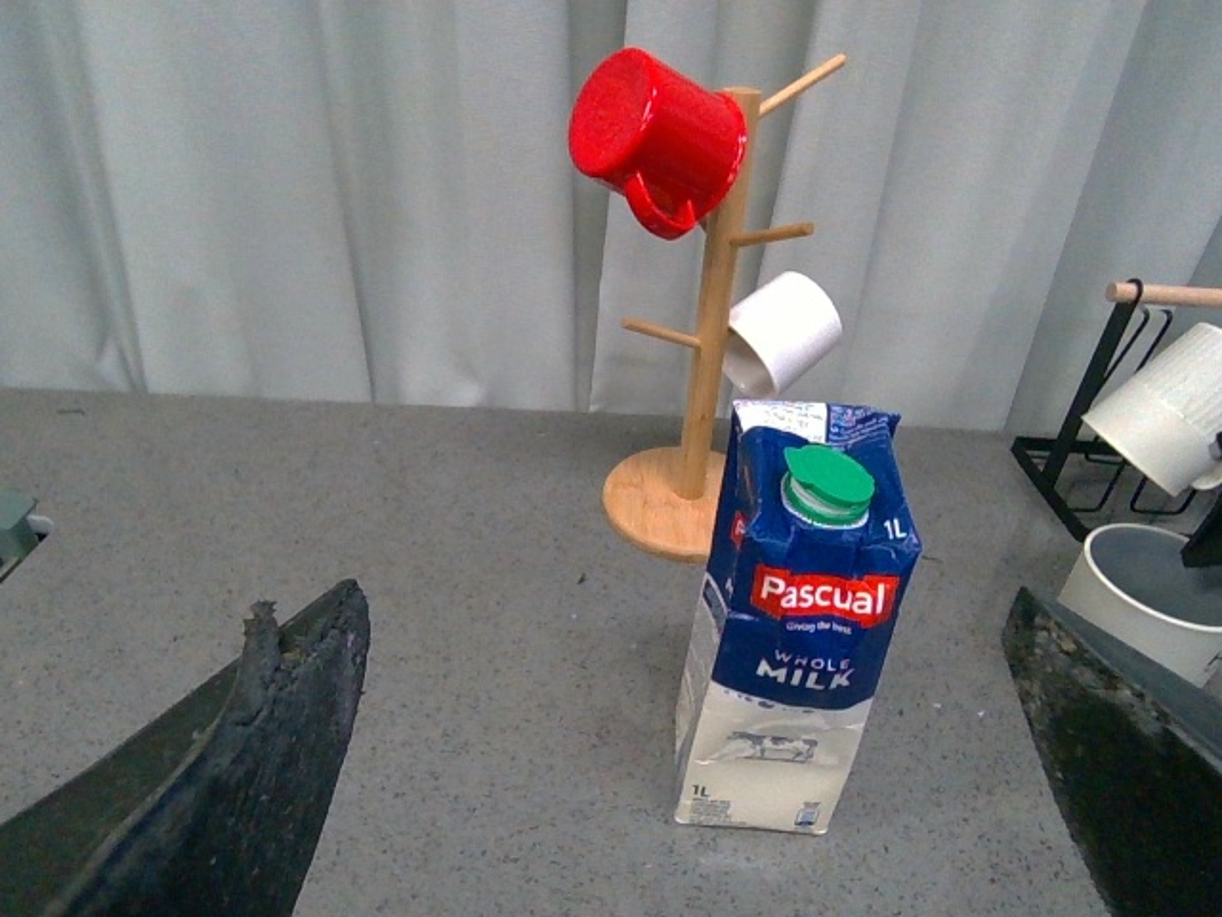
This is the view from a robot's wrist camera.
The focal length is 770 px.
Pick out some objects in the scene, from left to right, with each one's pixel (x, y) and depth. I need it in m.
wooden mug tree: [661, 501], 0.574 m
red mug: [673, 146], 0.385 m
white mug: [787, 325], 0.504 m
blue milk carton: [816, 545], 0.270 m
white mug: [1131, 581], 0.451 m
white mug: [1165, 421], 0.512 m

